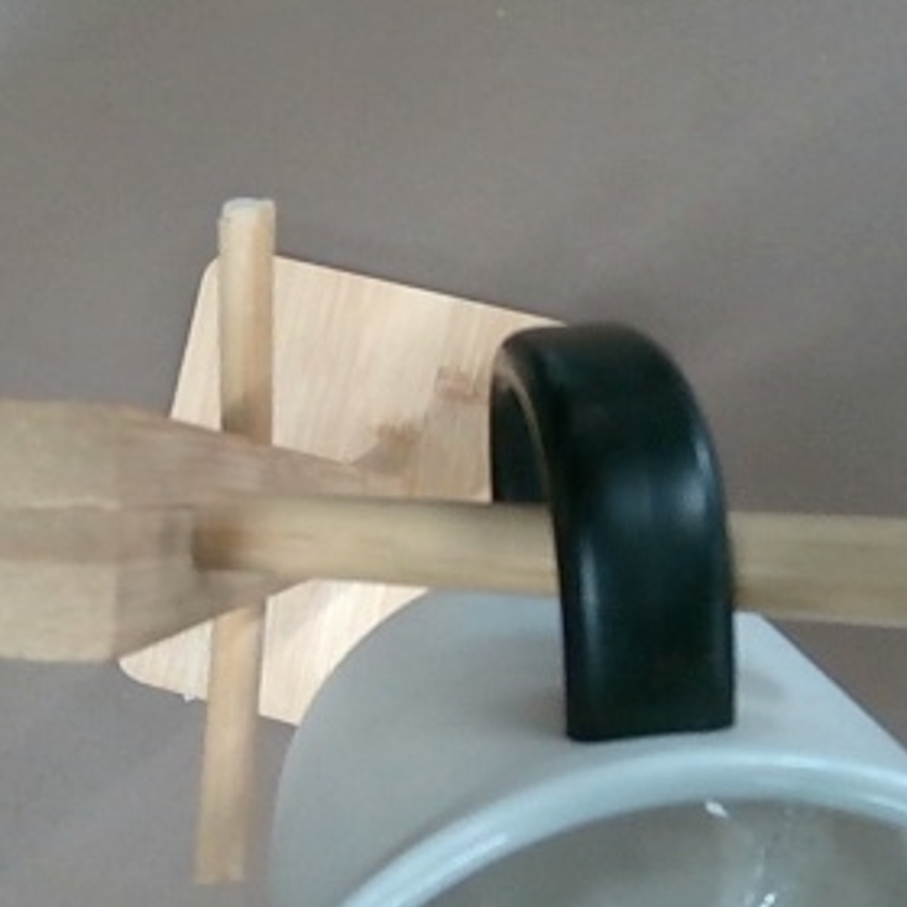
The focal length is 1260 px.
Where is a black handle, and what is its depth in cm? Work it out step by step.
Position in the image: (604, 442)
Edge pixels: (587, 325), (638, 733)
Size in pixels = √((638 - 587)² + (733 - 325)²) = 411 px
Actual size ≈ 4.2 cm
Depth = focal length · actual size / size in pixels = 1260 · 4.2 / 411 = 12.9 cm
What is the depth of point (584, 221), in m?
0.444
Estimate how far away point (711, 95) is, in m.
0.436
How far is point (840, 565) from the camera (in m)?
0.117
